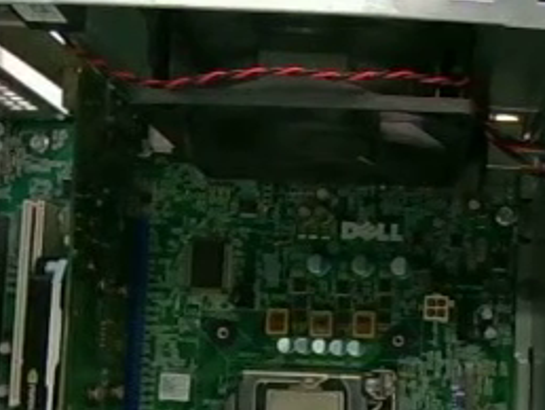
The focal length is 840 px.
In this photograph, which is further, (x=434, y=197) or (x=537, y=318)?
(x=434, y=197)

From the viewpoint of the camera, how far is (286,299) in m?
0.360

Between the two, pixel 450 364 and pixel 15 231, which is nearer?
pixel 450 364

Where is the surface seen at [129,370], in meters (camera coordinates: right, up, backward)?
(-0.058, -0.068, -0.352)

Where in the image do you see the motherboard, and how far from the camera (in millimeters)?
[205, 294], 366 millimeters

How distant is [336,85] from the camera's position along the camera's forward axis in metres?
0.225

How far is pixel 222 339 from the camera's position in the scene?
0.360 meters

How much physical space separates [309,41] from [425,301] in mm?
156

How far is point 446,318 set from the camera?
1.140 feet

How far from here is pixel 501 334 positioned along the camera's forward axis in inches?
13.55

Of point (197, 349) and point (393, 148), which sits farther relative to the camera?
point (197, 349)

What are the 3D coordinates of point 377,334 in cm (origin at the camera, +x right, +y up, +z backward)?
(4.4, -5.5, -35.0)

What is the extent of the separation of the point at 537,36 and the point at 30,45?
0.162 m

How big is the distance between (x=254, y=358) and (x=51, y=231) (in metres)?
0.099

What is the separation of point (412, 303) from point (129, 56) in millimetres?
165

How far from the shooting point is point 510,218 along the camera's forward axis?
13.84 inches

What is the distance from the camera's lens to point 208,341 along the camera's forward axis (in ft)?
1.188

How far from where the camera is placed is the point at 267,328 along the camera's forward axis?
0.353m
